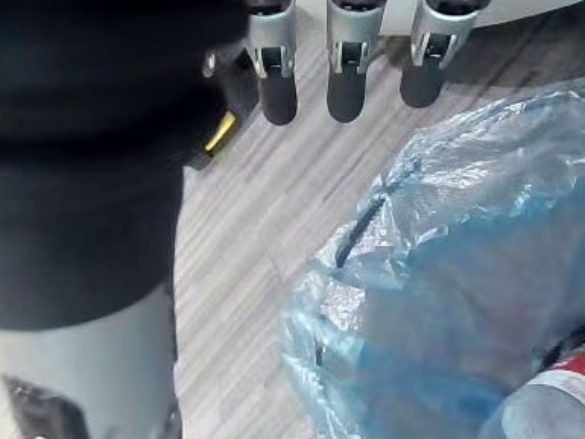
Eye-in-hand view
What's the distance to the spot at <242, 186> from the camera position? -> Somewhere near 46.6 inches.
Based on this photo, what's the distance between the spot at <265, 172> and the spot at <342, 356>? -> approx 36.3 inches
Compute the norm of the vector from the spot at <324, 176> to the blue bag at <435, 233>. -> Approximately 27.1 inches.
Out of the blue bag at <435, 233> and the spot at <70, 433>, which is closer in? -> That would be the spot at <70, 433>.
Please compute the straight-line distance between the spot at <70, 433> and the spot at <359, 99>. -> About 5.3 inches.
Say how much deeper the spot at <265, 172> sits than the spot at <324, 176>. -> 8.2 inches, approximately.
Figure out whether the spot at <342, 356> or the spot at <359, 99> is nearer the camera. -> The spot at <359, 99>, it seems.
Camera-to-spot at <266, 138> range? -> That's 48.0 inches.
